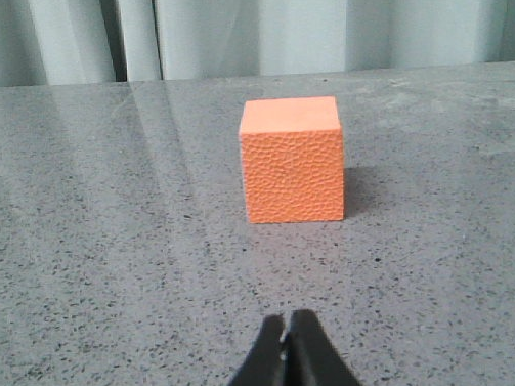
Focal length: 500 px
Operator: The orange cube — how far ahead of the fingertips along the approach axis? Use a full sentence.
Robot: The fingertips would draw level with the orange cube after a forward move of 185 millimetres.
